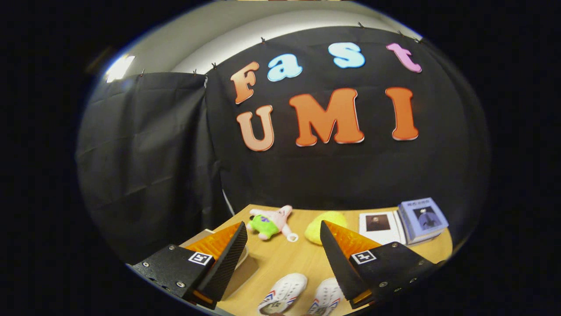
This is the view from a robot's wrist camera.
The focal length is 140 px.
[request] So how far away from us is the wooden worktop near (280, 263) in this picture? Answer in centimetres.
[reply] Roughly 40.5 cm.
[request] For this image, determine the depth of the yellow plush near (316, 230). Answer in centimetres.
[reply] Approximately 47.3 cm.
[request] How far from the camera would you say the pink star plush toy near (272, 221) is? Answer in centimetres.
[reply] Around 58.0 cm.
